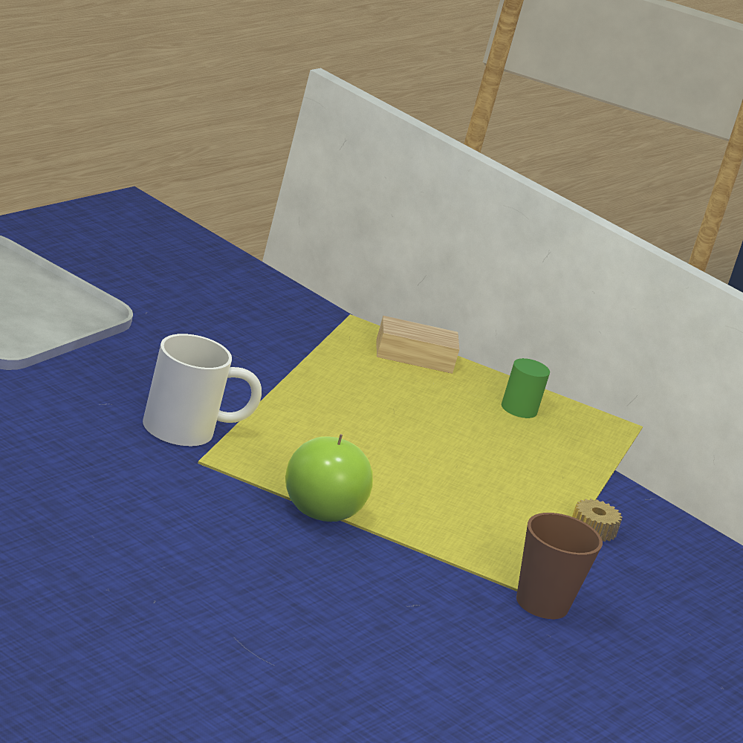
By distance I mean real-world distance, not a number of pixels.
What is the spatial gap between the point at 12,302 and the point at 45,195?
2.141 metres

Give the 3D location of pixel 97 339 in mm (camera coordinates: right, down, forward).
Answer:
(-276, -32, 2606)

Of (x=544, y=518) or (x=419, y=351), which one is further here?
(x=419, y=351)

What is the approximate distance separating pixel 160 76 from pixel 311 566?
323.7 centimetres

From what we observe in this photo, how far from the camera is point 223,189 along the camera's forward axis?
4972mm

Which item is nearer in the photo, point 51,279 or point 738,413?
point 51,279

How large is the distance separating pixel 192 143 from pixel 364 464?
2.848 meters

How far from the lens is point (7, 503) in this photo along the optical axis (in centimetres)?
228.5

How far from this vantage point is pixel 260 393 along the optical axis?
2468 mm

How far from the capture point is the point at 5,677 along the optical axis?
2.048m

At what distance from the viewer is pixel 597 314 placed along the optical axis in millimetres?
2970

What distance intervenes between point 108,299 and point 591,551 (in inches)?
25.49

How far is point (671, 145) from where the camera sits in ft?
19.127

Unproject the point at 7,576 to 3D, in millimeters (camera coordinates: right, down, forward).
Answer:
(-307, 173, 2179)

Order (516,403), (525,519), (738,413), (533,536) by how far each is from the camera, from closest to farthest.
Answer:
1. (533,536)
2. (525,519)
3. (516,403)
4. (738,413)

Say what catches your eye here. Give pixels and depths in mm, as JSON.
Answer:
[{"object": "cup", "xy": [555, 563], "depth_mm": 2297}, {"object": "gear", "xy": [599, 517], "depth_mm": 2487}]

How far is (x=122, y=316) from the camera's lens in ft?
8.736

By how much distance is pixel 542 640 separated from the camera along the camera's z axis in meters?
2.302
